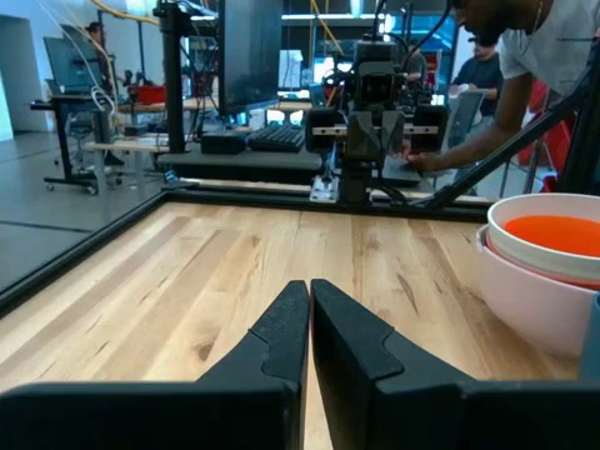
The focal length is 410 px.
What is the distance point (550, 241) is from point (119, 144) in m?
2.698

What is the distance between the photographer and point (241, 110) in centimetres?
108.7

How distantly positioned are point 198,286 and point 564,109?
0.636 m

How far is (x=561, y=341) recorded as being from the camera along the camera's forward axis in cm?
35.4

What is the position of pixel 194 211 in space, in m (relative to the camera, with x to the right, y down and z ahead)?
(-0.198, -0.024, 0.744)

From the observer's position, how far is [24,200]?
142.78 inches

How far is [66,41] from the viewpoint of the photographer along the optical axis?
3.420 metres

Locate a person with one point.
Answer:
(546,63)

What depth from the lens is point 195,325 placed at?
0.408m

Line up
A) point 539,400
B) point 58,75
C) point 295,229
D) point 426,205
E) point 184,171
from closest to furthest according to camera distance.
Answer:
1. point 539,400
2. point 295,229
3. point 426,205
4. point 184,171
5. point 58,75

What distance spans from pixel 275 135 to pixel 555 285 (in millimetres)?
1059

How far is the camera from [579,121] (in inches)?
26.97

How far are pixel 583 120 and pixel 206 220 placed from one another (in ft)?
2.097

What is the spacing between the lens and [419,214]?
751 mm

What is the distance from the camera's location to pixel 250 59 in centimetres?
109.8

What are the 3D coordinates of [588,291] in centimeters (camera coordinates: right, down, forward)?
(22.0, 5.1, 32.2)

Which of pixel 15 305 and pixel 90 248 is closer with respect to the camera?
pixel 15 305
